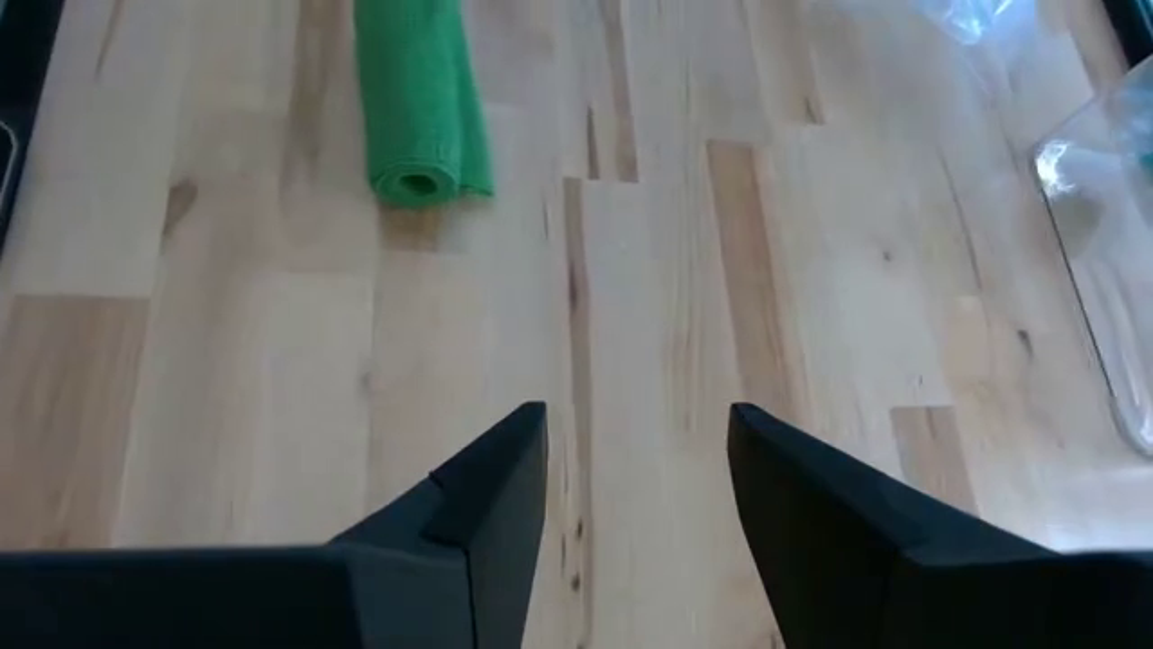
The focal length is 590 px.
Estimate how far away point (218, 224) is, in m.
0.252
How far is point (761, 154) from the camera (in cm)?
34.4
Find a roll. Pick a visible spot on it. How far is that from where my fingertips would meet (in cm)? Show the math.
Where the fingertips would meet: at (643, 425), depth ≈ 10.9 cm
Roll: at (420, 109), depth ≈ 25.5 cm
Ahead = object depth - fingertip depth = 25.5 - 10.9 = 14.6 cm
Right of the fingertips ≈ -8.3 cm
Down from the fingertips ≈ -11.4 cm
Total distance = sqrt(ahead^2 + right^2 + down^2) = sqrt(14.6^2 + (-8.3)^2 + (-11.4)^2) = 20.3 cm
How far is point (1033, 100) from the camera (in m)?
0.431
